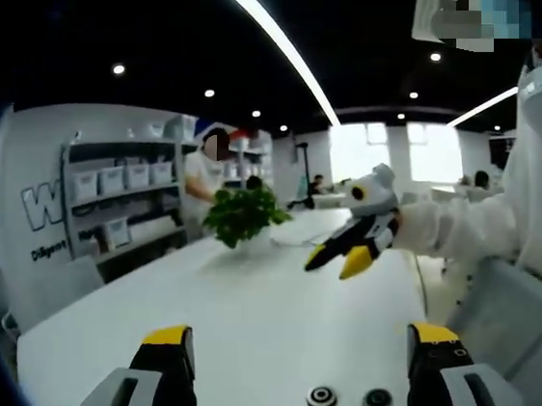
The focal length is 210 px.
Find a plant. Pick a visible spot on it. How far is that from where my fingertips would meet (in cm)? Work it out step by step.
Where the fingertips would meet: at (303, 329), depth ~ 11.6 cm
Plant: at (239, 213), depth ~ 76.0 cm
Ahead = object depth - fingertip depth = 76.0 - 11.6 = 64.4 cm
Right of the fingertips ~ -22.4 cm
Down from the fingertips ~ -13.4 cm
Distance = sqrt(ahead**2 + right**2 + down**2) = sqrt(64.4**2 + (-22.4)**2 + (-13.4)**2) = 69.5 cm
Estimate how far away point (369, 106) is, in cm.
376.6
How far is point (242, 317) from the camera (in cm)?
45.7
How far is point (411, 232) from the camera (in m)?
0.316
